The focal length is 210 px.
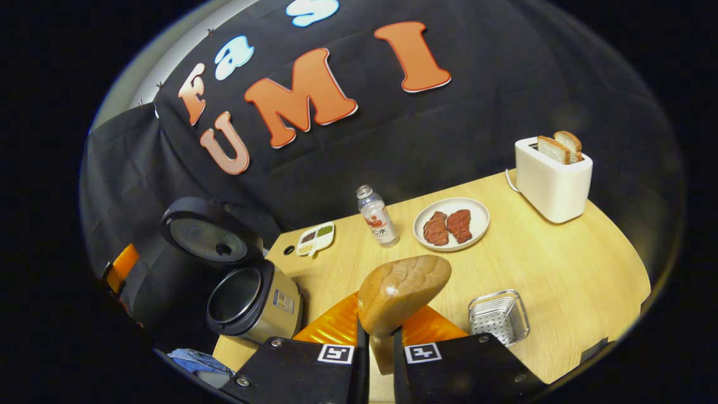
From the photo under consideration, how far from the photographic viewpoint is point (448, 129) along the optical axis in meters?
0.56

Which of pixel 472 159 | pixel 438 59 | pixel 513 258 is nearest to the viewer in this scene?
pixel 513 258

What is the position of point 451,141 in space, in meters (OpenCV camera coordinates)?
(0.292, -0.221, 0.579)

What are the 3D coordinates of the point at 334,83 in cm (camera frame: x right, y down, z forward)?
(-8.3, -41.4, 53.0)

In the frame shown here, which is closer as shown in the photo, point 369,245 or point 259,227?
point 369,245

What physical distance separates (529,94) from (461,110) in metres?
0.29

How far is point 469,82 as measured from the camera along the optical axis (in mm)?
453

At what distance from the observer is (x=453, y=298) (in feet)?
1.02

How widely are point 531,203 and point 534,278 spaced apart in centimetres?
23.7

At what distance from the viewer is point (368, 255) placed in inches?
21.29

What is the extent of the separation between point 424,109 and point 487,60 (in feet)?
1.03

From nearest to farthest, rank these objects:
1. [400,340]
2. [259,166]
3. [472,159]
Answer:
1. [400,340]
2. [472,159]
3. [259,166]

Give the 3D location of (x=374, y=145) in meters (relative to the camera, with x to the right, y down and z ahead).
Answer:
(0.049, -0.208, 0.634)

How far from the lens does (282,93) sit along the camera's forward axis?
562 mm

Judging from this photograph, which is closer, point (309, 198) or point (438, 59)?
point (438, 59)

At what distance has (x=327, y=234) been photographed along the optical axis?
27.63 inches

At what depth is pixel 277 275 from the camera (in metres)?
0.41

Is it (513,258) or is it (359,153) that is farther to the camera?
(359,153)

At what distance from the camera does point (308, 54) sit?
1.558ft

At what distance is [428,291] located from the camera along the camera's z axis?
0.07m

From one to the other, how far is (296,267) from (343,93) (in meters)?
0.65

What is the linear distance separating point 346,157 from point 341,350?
0.66 metres

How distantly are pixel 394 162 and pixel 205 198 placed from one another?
0.92 meters
